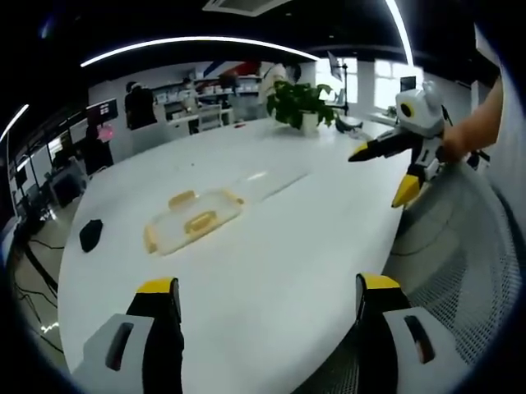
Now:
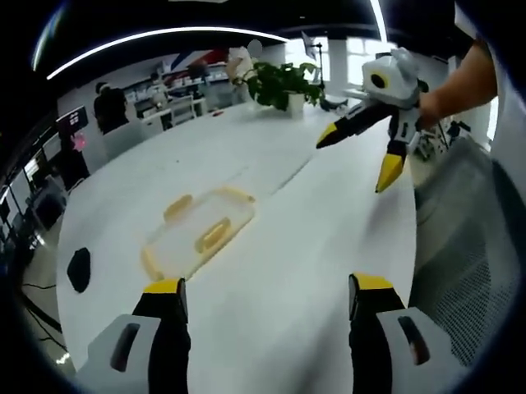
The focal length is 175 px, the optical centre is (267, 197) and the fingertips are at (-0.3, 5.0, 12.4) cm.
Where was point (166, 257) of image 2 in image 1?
[162, 234]
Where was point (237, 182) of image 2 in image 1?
[235, 187]
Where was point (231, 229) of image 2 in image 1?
[217, 220]
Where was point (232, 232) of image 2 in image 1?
[218, 223]
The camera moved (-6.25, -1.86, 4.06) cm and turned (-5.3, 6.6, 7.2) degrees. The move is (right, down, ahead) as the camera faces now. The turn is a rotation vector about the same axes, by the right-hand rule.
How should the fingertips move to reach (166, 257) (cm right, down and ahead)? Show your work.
Same point in image 1: (162, 234)
Lens distortion: too large to triangulate
Depth by eye ≈ 21.0 cm
Right of the camera ≈ -14.5 cm
Down from the camera ≈ 8.7 cm
From the fingertips = (right, down, depth) - fingertips = (-14.5, 8.7, 21.0) - (-0.3, 5.0, 12.4) = (-14.2, 3.7, 8.6) cm
Would the fingertips close on that exact spot? no
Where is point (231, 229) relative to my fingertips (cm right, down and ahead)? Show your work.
Same point in image 1: (217, 220)
Lens distortion: small
Corrected for the turn = (217, 220) rotated by (5.3, -6.6, -7.2) degrees = (197, 212)
Disparity in x = 197 - 231 = -34 px
Pixels from centre = 197 - 267 = -70 px
Depth = (focal length × move right - pixels from centre × move ahead) / disparity = (175 × (-6.25) - (-70) × 4.06) / (-34) = (-1093.75 - (-284.2)) / (-34) = -809.55 / (-34) = 23.8 cm
Right of the camera ≈ -5.0 cm
Down from the camera ≈ 4.5 cm
From the fingertips = (right, down, depth) - fingertips = (-5.0, 4.5, 23.8) - (-0.3, 5.0, 12.4) = (-4.7, -0.5, 11.4) cm
Would the fingertips close on that exact spot? no
